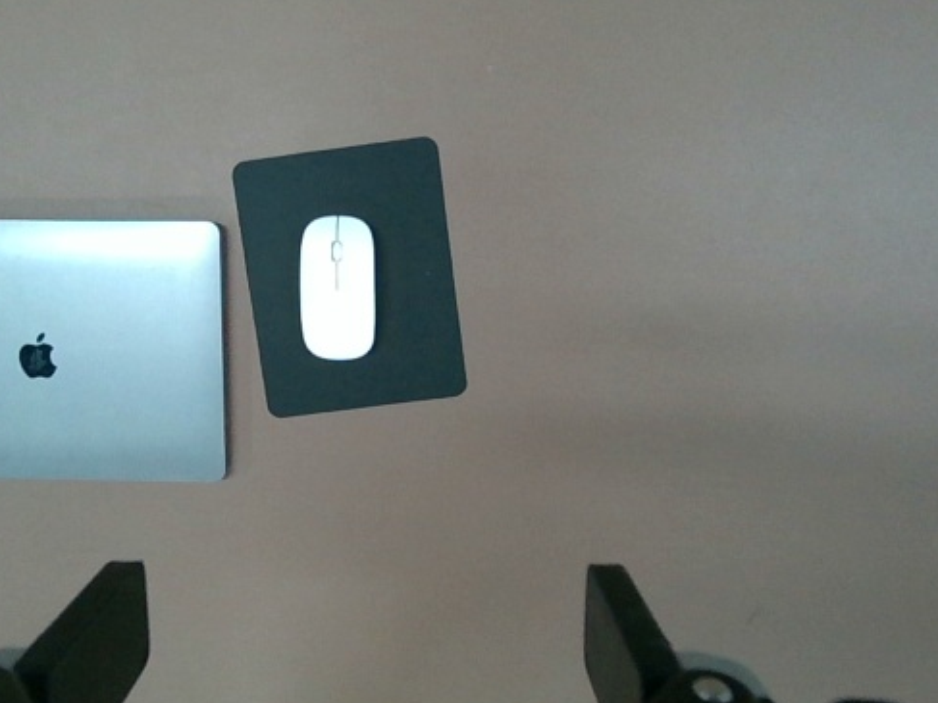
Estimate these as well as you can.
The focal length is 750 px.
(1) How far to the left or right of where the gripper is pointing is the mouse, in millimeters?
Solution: left by 50 millimeters
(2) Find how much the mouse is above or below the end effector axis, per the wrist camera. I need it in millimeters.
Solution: up by 83 millimeters
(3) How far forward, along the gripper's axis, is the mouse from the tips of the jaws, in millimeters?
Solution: 430 millimeters
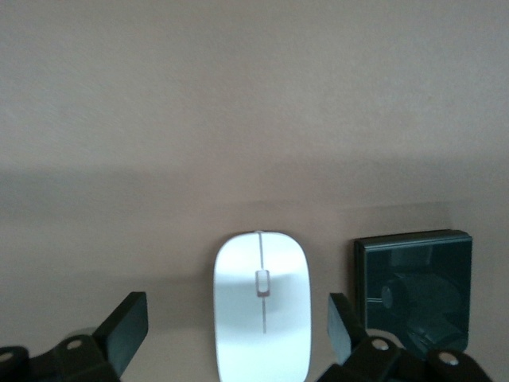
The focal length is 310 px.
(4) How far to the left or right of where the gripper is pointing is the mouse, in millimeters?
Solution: right by 14 millimeters
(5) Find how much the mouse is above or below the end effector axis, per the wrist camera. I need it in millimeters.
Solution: up by 8 millimeters
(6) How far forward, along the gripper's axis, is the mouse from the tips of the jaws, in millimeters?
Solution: 10 millimeters
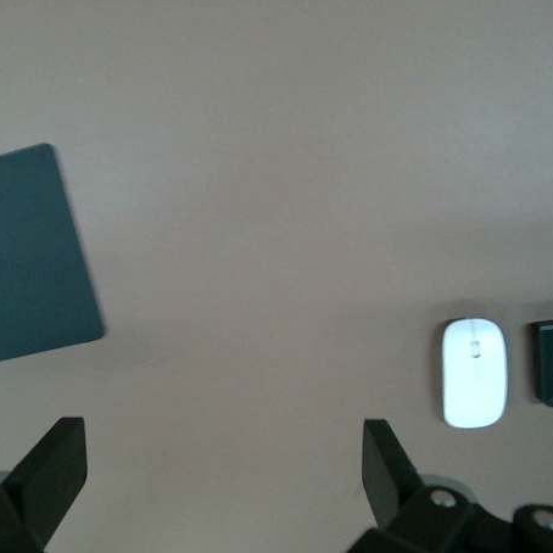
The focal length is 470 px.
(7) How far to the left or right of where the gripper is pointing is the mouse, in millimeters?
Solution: right by 218 millimeters
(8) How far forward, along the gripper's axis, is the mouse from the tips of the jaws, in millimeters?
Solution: 279 millimeters
